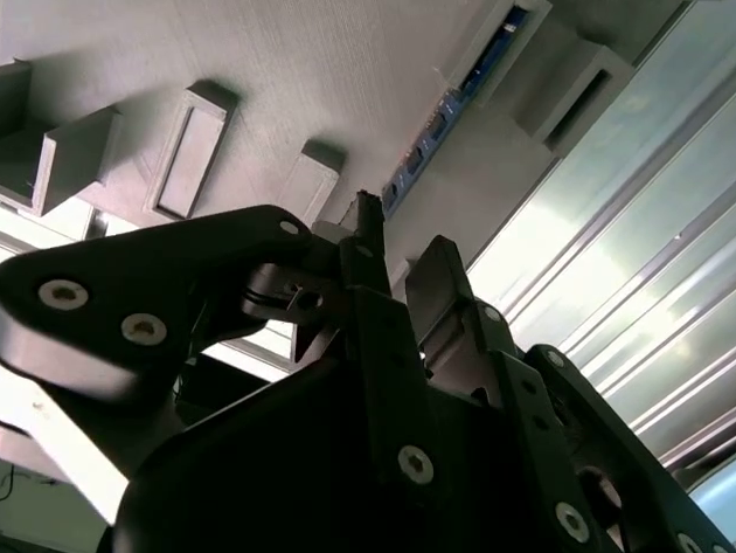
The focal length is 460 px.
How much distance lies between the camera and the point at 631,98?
17.8 cm

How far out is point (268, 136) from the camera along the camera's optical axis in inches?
7.25

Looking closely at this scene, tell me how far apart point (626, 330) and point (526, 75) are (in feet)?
0.481

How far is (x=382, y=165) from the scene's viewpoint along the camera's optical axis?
0.190 meters

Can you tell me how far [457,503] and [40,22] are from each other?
0.206 m

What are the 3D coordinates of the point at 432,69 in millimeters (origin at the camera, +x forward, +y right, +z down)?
(170, 24, -77)

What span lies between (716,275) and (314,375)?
0.226 m

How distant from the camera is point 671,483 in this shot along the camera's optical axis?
9.4 centimetres

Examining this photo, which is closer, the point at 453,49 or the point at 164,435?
the point at 164,435

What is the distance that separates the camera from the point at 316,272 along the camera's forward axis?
0.109 metres

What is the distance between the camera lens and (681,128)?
0.604ft

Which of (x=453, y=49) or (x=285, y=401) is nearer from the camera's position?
(x=285, y=401)

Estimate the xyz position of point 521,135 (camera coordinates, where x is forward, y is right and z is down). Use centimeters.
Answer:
(18.3, 6.1, -5.6)

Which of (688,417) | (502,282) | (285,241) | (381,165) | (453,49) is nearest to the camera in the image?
(285,241)

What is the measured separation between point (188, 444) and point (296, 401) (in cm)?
1.9

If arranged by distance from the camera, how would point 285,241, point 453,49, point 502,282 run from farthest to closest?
point 502,282 > point 453,49 > point 285,241

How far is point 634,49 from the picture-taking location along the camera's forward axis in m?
0.167

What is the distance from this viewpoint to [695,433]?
0.281m

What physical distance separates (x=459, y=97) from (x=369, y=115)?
0.125ft

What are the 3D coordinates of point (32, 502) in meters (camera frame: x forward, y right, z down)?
(1.607, -1.176, 0.790)

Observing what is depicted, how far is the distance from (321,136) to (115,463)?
14.7 centimetres

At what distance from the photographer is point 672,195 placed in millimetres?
200

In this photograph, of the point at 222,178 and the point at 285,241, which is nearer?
the point at 285,241
